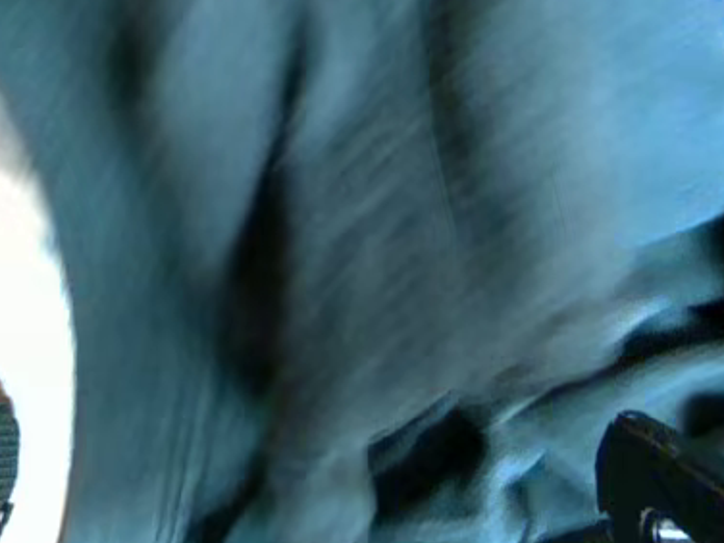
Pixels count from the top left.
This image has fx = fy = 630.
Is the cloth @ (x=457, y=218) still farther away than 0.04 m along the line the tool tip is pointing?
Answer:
nope
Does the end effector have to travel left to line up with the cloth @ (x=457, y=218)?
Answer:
nope
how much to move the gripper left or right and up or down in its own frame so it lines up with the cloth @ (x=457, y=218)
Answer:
right: 0.026 m and up: 0.024 m
